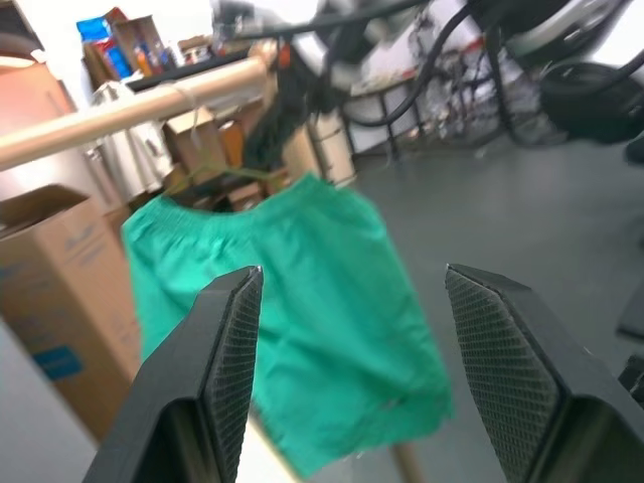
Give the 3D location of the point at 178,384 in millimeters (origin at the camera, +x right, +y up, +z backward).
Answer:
(-23, -22, -62)

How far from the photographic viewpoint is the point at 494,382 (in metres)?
0.08

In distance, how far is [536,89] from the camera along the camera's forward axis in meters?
0.29

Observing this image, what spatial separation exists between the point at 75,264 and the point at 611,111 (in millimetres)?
1122

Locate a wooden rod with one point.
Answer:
(131,110)

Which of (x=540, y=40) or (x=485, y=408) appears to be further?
(x=540, y=40)

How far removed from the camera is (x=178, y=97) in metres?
0.40

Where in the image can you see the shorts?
(302,333)

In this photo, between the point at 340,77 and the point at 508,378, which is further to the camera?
the point at 340,77

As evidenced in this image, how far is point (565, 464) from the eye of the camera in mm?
65

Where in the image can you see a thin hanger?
(209, 168)

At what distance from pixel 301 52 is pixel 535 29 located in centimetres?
16.3

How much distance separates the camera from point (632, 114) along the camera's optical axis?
0.27m

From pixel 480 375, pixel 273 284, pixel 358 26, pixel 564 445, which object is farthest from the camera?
pixel 273 284

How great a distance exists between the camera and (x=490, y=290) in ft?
0.27

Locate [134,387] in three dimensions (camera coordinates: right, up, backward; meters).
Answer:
(-0.030, -0.023, -0.062)

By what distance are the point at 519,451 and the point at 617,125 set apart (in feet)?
0.96

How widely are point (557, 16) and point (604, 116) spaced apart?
0.247ft

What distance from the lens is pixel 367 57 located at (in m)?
0.27

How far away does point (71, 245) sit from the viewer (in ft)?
3.31
